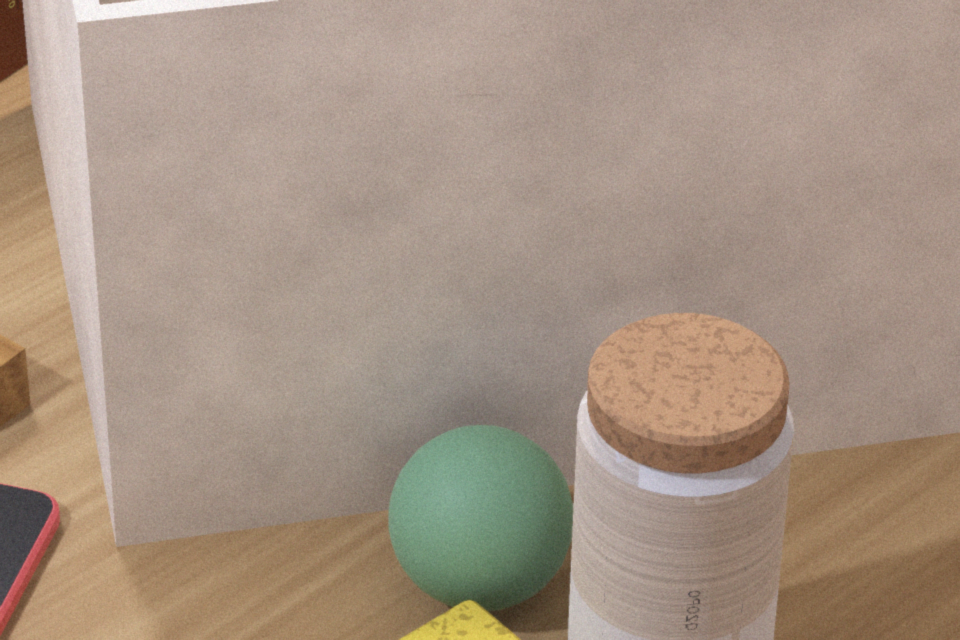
**Quick one: depth of the spot at pixel (941,352)? I need it in cm.**
120.9cm.

**The spot at pixel (485,17) — depth? I need it in cm.**
107.5cm.

**Please report the distance between the lens and the ball at pixel (481,517). I need it in cm.**
112.2cm.

**Is the spot at pixel (822,404) farther from the camera than the jar at pixel (680,484), or is it the other way around?**
The spot at pixel (822,404).

